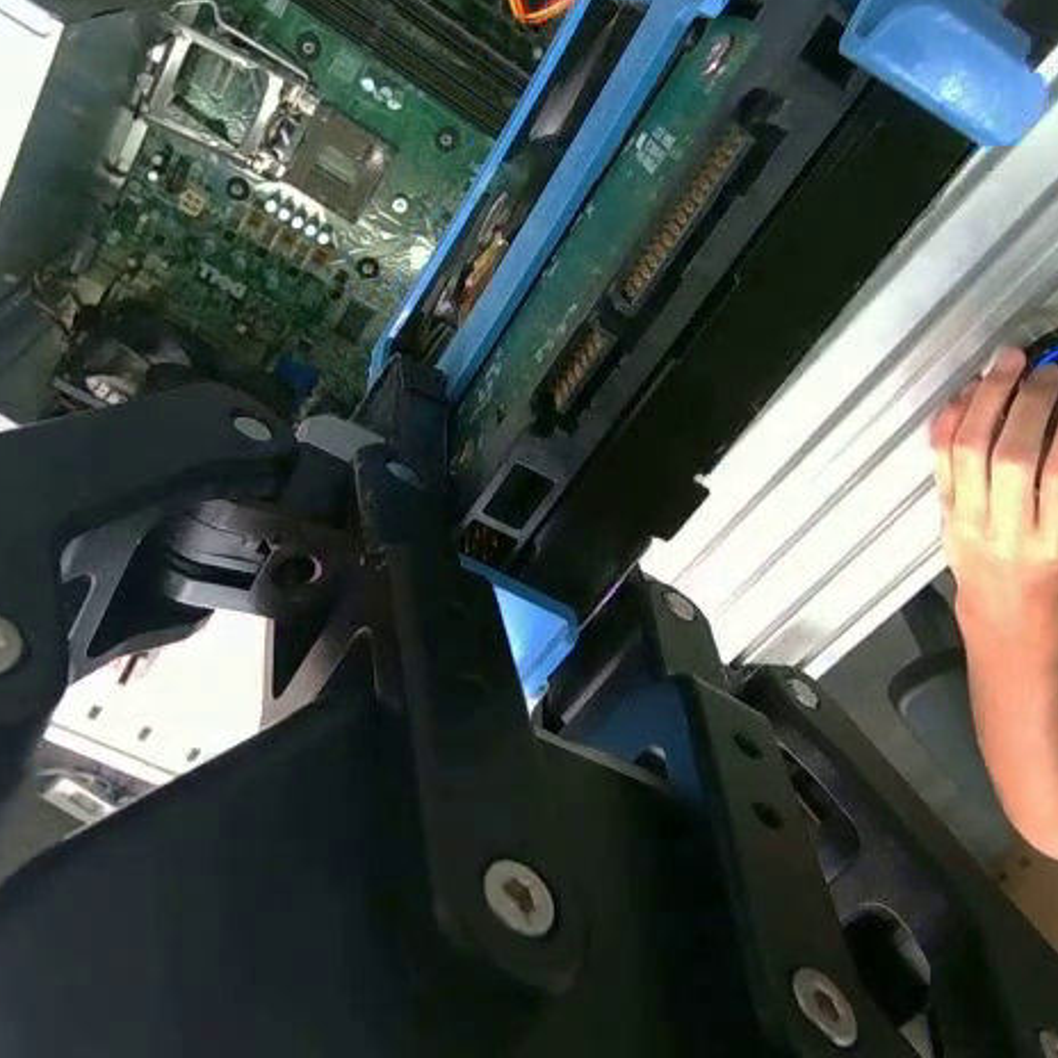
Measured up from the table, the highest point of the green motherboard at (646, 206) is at 369 millimeters.
